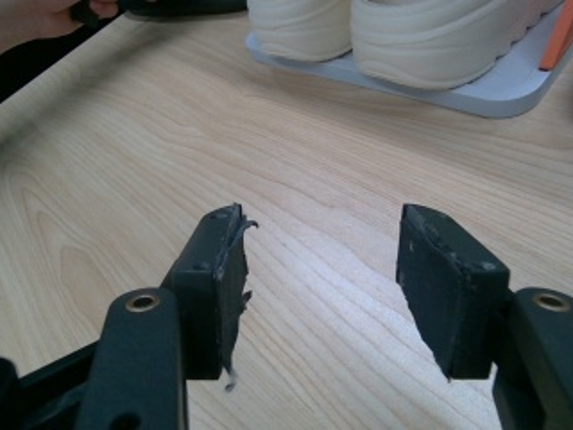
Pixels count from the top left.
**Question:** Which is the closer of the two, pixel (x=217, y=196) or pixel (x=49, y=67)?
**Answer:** Pixel (x=217, y=196)

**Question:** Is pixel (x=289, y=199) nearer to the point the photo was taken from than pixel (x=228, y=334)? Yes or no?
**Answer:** No

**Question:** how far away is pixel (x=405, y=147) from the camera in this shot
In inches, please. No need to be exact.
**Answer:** 9 inches

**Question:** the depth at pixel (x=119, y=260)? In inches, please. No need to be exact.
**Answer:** 10 inches

